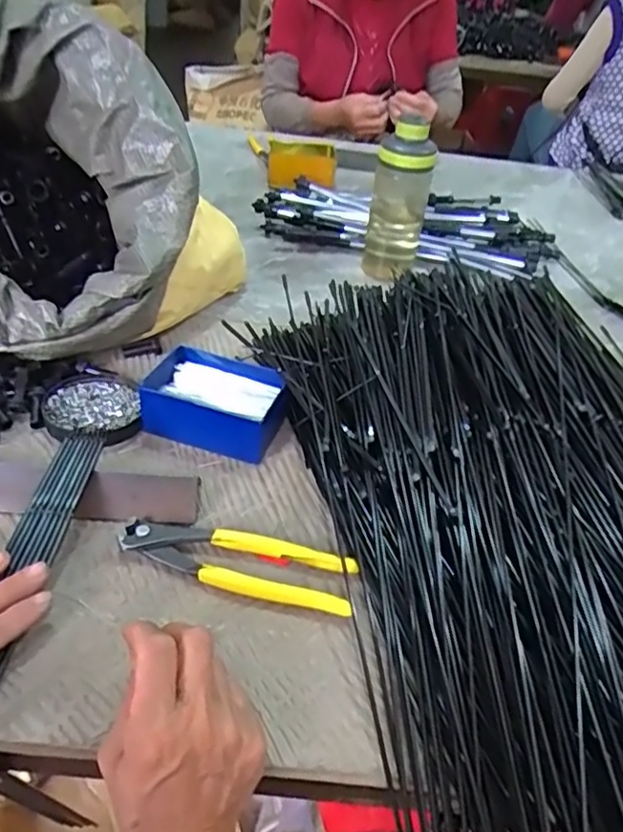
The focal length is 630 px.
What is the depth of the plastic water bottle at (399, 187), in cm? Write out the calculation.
Edge pixels: (414, 115), (380, 280)
Real size ≈ 21.0 cm
Apparent size = √((414 - 380)² + (280 - 115)²) = 168 px
Distance from the camera = focal length × real size / apparent size = 630 × 21.0 / 168 = 78.8 cm
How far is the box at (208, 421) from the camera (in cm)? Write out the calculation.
Edge pixels: (141, 383), (282, 424)
Real size ≈ 12.5 cm
Apparent size = √((282 - 141)² + (424 - 383)²) = 147 px
Distance from the camera = focal length × real size / apparent size = 630 × 12.5 / 147 = 53.6 cm
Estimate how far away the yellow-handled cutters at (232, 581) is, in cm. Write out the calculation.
Edge pixels: (122, 550), (348, 601)
Real size ≈ 15.7 cm
Apparent size = √((348 - 122)² + (601 - 550)²) = 232 px
Distance from the camera = focal length × real size / apparent size = 630 × 15.7 / 232 = 42.6 cm
